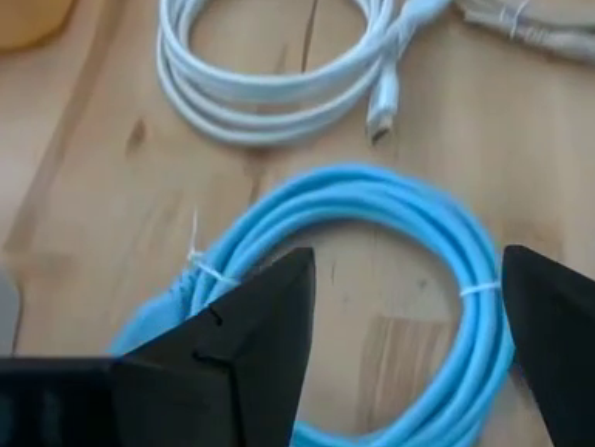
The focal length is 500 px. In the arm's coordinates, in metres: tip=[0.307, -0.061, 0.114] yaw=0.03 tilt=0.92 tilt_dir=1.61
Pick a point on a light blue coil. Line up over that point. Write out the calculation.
Light blue coil: at (374, 251)
Spot straight below the gripper: (391, 372)
Gap right in the picture: about -0.006 m
Gap up in the picture: about 0.052 m
Picture right, in the arm's axes = (cos(yaw), sin(yaw)) = (cos(0.03), sin(0.03)) = (1.000, 0.030)
Picture up, in the arm's axes = (-sin(yaw), cos(yaw)) = (-0.030, 1.000)
Move = gap right * picture right + gap up * picture up = -0.006 * (1.000, 0.030) + 0.052 * (-0.030, 1.000) = (-0.008, 0.052) m
Target = tip + move = (0.307, -0.061) + (-0.008, 0.052) = (0.299, -0.009) m
Length of the move = sqrt((-0.008)^2 + 0.052^2) = 0.053 m
Lined up before the move (within 0.02 m)? 0.053 >= 0.02, so no
